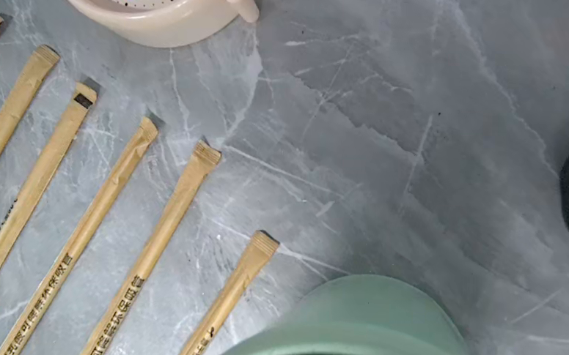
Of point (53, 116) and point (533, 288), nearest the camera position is point (533, 288).
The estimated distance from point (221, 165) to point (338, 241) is 0.076 m.
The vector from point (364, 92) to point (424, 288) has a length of 0.099 m.
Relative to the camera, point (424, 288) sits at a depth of 0.245 m.
